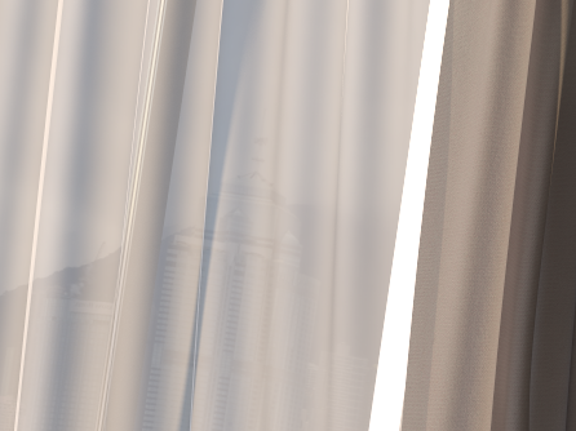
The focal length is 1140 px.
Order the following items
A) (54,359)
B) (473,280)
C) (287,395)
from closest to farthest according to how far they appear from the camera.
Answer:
(54,359), (287,395), (473,280)

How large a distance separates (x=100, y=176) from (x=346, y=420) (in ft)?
2.85

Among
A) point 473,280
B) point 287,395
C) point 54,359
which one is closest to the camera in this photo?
point 54,359

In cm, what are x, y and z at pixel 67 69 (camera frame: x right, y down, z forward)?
(-45, -30, 241)

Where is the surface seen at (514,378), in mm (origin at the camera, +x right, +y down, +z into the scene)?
(561, 404, 2770)

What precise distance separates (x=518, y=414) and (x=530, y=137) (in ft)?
2.29

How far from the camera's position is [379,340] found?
2.73 meters

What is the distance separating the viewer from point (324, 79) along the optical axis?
2621mm

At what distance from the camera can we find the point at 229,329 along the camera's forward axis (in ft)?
8.38

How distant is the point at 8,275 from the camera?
226 cm

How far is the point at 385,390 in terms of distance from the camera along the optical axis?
275 centimetres

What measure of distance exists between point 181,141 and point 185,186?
97mm

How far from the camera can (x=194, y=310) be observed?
245cm

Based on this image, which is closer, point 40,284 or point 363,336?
point 40,284

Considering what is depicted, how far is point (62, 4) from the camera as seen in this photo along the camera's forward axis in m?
2.31

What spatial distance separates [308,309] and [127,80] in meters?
0.67

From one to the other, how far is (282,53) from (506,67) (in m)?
0.62

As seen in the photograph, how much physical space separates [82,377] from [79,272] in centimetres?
21

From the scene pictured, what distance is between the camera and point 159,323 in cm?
245

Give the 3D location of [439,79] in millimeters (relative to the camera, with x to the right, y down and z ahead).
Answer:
(373, -333, 2775)

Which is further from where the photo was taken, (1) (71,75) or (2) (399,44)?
(2) (399,44)

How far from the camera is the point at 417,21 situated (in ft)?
9.12

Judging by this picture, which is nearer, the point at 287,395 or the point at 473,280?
the point at 287,395
